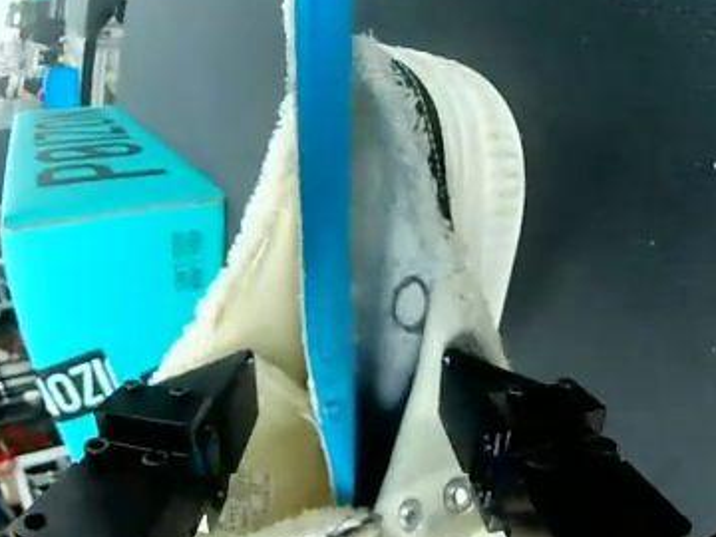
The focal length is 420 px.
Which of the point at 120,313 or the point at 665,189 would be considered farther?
the point at 120,313

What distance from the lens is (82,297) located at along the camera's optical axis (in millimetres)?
229

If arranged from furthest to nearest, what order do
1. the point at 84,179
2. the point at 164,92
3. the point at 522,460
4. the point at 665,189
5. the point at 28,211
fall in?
the point at 164,92, the point at 84,179, the point at 28,211, the point at 665,189, the point at 522,460

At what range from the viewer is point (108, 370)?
0.872ft

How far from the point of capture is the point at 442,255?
0.337ft

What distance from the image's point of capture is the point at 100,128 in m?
0.379

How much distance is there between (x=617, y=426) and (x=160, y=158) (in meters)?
0.359

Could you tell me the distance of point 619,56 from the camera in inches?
3.79

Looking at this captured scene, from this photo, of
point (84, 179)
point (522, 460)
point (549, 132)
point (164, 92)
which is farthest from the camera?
point (164, 92)

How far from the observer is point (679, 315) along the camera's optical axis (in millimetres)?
102

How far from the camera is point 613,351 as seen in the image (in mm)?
120

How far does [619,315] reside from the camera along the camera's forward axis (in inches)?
4.59

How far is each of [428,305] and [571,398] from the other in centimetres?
4.4

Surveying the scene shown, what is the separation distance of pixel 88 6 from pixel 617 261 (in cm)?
123.0

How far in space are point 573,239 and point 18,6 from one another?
4.770m

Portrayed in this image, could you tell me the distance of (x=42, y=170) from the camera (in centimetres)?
25.0

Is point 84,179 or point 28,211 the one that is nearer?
point 28,211

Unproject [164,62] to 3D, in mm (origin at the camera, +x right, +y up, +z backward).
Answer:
(-186, 190, -333)

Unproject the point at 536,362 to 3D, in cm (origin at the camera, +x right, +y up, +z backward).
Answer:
(6.5, -3.6, -14.2)

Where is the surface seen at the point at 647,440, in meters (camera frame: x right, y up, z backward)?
(0.101, -0.065, -0.114)

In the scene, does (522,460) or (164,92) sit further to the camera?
(164,92)

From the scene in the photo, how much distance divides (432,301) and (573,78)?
82mm

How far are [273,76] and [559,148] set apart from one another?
0.164 metres
